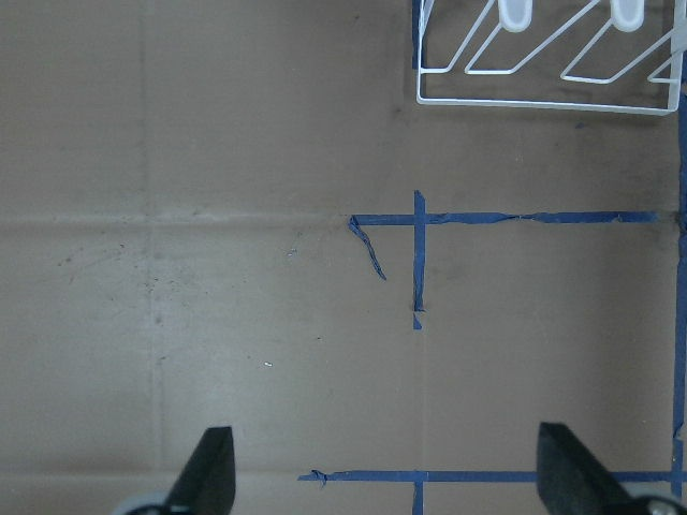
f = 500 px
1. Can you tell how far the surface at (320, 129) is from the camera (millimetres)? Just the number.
456
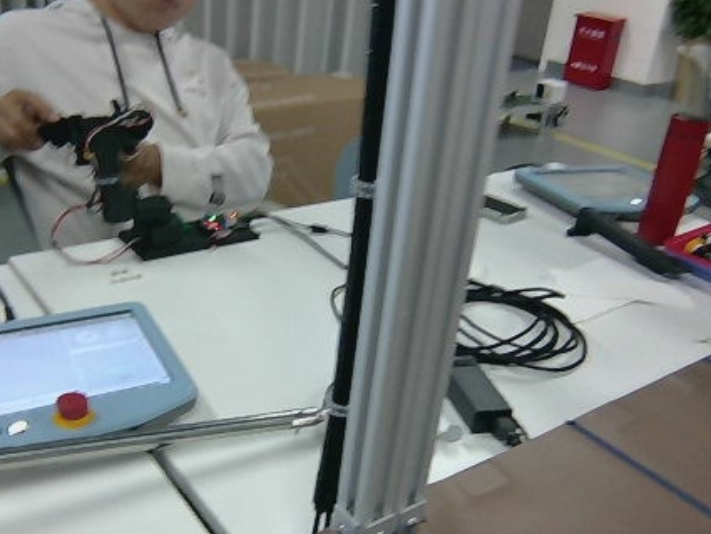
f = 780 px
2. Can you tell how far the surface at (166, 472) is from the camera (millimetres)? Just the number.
704
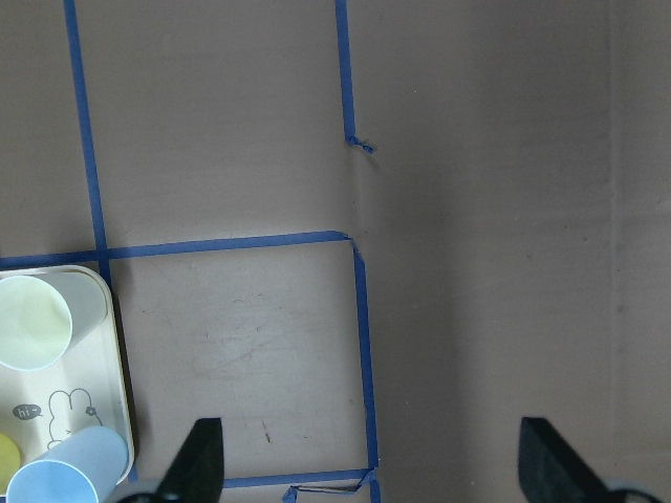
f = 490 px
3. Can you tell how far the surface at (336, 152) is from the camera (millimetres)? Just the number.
442
